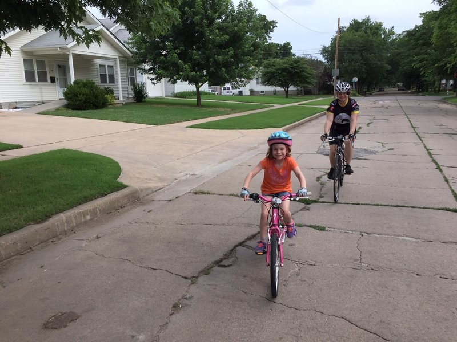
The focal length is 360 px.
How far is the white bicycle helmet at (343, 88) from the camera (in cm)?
612.9
